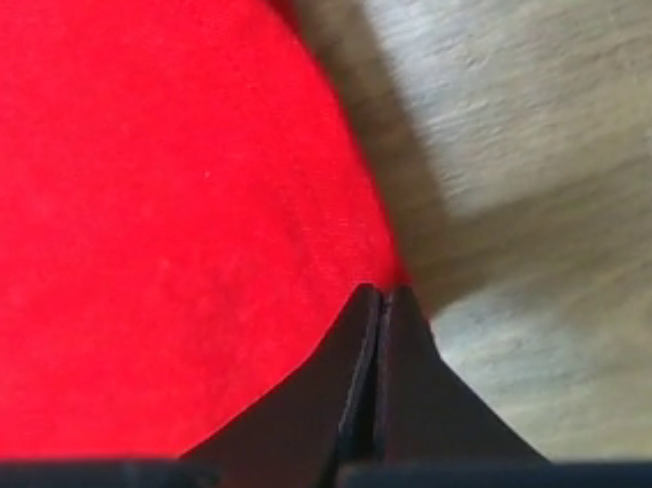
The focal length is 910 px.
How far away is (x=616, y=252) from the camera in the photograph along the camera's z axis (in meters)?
0.151

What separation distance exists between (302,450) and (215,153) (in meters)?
0.093

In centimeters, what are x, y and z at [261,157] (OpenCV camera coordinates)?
(-1.1, -1.6, 16.5)

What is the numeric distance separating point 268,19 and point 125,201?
0.049m

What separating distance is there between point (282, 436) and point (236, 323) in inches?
3.76

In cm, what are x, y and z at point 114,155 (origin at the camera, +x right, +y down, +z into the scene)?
(-4.0, -1.7, 17.6)

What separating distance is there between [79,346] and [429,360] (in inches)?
4.35

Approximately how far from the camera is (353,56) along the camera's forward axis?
0.510 ft

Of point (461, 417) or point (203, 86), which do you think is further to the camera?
point (203, 86)

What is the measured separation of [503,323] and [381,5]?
6.0 centimetres

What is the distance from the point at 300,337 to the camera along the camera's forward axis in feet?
0.580

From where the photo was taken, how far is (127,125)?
0.564 ft

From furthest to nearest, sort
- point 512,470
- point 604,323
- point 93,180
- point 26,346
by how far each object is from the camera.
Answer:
1. point 26,346
2. point 93,180
3. point 604,323
4. point 512,470

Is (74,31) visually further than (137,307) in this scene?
No

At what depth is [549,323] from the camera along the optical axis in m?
0.160

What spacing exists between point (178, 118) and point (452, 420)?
0.096m

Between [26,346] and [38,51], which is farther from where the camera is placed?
[26,346]

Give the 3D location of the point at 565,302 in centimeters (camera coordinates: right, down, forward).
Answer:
(4.2, 1.0, 15.7)

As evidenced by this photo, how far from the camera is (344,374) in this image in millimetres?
106

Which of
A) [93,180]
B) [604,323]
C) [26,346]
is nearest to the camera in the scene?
[604,323]

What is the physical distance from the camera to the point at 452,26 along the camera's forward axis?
148mm

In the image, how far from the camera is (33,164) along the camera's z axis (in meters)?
0.183

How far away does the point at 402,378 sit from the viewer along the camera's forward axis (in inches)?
4.03
